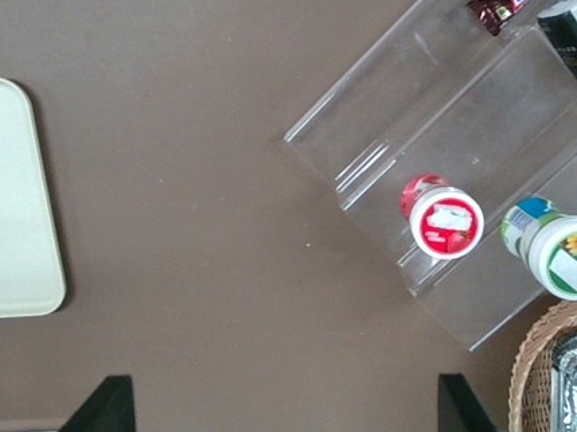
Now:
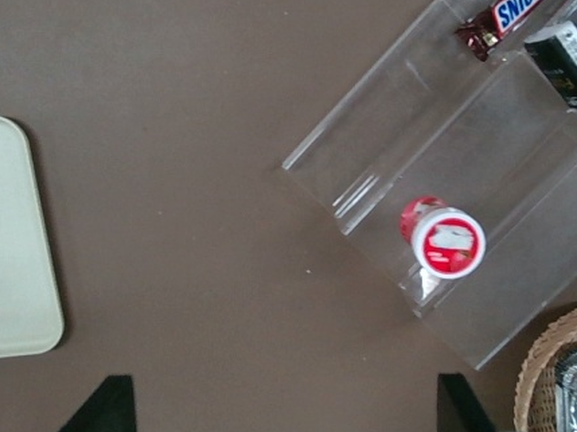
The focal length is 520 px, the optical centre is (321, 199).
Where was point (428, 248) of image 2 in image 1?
[425, 227]
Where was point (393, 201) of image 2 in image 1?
[395, 177]
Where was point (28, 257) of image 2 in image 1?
[30, 221]
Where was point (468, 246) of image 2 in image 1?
[467, 227]
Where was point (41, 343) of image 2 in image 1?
[42, 305]
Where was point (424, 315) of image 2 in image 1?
[419, 294]
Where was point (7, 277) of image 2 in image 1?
[9, 240]
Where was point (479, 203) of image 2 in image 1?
[482, 183]
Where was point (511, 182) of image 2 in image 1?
[517, 162]
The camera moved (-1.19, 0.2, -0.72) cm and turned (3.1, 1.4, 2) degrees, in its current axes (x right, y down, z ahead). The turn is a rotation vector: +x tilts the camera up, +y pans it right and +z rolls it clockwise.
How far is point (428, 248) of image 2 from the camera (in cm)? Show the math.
In image 1: (425, 227)
Lens distortion: small
With the camera's turn undone = (425, 227) rotated by (-3.1, -1.4, -2) degrees = (414, 252)
Parallax in x = 414 - 428 = -14 px
Pixels from centre = 414 - 321 = 93 px
Depth = (focal length · move right - pixels from centre · move ahead) / parallax = (520 · (-1.19) - 93 · (-0.72)) / (-14) = (-618.8 - (-66.96)) / (-14) = -551.84 / (-14) = 39.4 cm
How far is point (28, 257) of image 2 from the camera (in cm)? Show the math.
In image 1: (30, 221)
Lens distortion: small
With the camera's turn undone = (30, 221) rotated by (-3.1, -1.4, -2) degrees = (13, 260)
Parallax in x = 13 - 28 = -15 px
Pixels from centre = 13 - 321 = -308 px
Depth = (focal length · move right - pixels from centre · move ahead) / parallax = (520 · (-1.19) - (-308) · (-0.72)) / (-15) = (-618.8 - 221.76) / (-15) = -840.56 / (-15) = 56.0 cm
